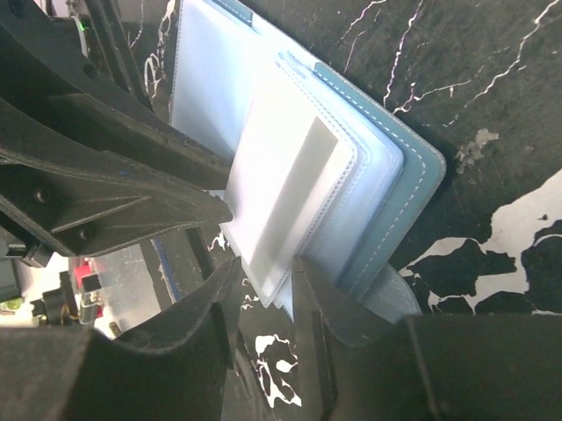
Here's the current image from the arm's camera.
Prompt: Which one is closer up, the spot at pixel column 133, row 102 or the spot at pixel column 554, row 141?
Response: the spot at pixel column 554, row 141

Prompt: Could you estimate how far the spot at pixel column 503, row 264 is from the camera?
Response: 3.7 in

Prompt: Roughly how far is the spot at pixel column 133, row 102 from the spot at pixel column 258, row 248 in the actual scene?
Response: 3.4 in

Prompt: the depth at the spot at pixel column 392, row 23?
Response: 4.2 in

